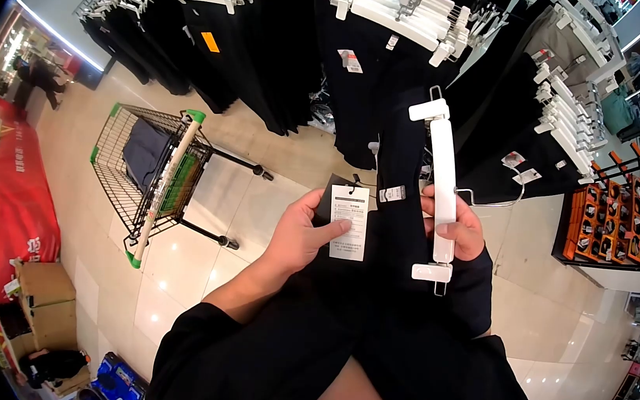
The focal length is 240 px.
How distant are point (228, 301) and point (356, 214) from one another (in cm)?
24.0

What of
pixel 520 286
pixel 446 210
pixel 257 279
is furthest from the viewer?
pixel 520 286

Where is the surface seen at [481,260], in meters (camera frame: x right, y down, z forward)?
(0.233, 0.089, 0.285)

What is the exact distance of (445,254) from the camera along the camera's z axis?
0.969 feet

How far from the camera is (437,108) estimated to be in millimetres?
301

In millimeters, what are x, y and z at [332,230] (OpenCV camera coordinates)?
(17, 41, 322)

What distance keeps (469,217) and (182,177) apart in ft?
3.536

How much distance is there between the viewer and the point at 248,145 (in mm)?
1626

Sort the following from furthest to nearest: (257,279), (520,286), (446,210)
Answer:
(520,286), (257,279), (446,210)

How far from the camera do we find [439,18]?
0.378m

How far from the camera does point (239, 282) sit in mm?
342

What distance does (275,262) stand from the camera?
0.326 m

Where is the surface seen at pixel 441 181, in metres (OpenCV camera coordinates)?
(0.167, -0.026, 0.302)

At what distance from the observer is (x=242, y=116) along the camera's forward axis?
65.53 inches

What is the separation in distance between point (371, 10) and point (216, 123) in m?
1.584

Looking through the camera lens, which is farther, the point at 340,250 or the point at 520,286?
the point at 520,286

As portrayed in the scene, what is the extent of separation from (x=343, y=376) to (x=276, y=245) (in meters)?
0.195

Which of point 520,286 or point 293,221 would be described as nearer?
point 293,221

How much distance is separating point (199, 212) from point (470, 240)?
1576 mm

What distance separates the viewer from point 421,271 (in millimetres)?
322

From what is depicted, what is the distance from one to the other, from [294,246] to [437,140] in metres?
0.246

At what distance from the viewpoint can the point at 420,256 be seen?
32.3cm
